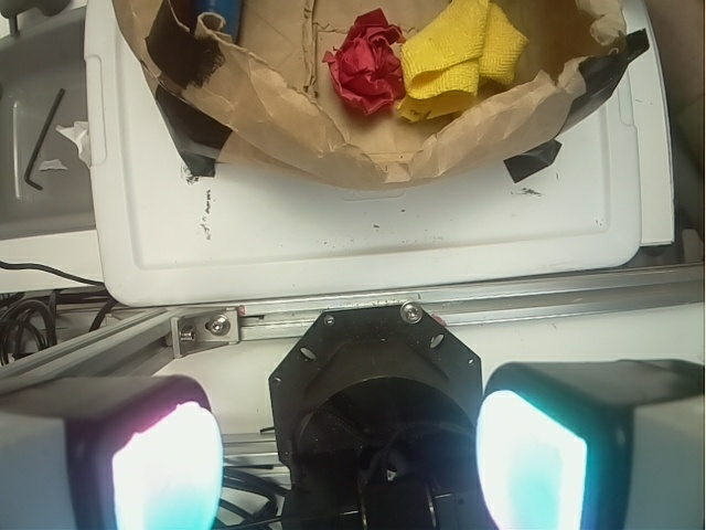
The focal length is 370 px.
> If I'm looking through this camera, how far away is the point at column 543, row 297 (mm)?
255 millimetres
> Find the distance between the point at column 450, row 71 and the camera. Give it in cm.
20.5 centimetres
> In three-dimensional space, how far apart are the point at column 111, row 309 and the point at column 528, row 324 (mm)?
319 millimetres
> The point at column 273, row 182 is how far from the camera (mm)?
256 millimetres
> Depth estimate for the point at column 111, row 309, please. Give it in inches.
11.2 inches
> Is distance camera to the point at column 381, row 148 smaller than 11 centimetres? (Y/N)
N
